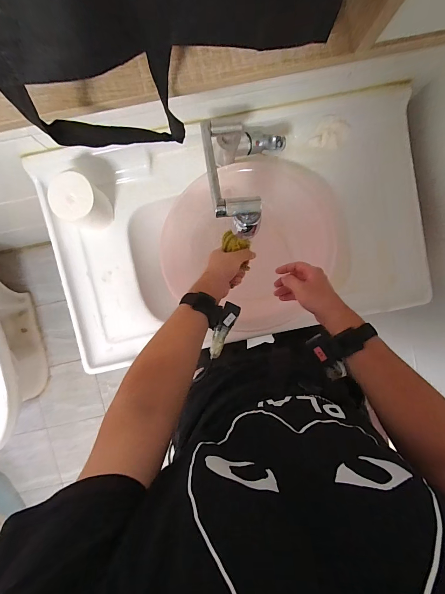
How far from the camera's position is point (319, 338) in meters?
0.509

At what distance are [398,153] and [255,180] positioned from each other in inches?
12.45

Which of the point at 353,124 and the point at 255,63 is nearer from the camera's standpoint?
the point at 255,63

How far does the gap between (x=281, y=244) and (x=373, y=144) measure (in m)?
0.293

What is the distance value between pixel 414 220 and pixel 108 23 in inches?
27.66

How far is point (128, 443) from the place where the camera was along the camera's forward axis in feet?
1.182

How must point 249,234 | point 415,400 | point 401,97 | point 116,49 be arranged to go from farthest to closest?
point 401,97, point 249,234, point 415,400, point 116,49

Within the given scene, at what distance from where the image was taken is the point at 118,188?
0.682 m

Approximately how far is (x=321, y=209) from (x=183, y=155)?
32.5cm

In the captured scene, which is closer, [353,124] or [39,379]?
[353,124]

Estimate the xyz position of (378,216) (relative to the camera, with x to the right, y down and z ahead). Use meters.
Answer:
(0.366, -0.188, 0.730)

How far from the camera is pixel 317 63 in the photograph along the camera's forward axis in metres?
0.329

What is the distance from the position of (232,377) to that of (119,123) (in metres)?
0.533

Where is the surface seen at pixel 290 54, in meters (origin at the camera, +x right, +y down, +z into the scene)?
(0.070, -0.249, 0.321)

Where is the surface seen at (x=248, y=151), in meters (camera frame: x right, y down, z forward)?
(0.053, -0.300, 0.641)

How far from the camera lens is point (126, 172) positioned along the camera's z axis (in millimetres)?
675

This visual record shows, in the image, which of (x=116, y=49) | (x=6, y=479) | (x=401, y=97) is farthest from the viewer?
(x=6, y=479)

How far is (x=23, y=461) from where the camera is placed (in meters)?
1.464

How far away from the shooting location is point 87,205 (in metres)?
0.567

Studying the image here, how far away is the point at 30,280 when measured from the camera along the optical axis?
1447 mm

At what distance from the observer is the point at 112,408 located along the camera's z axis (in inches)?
15.68

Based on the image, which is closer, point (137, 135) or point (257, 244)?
point (137, 135)

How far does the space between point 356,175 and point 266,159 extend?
0.216 m
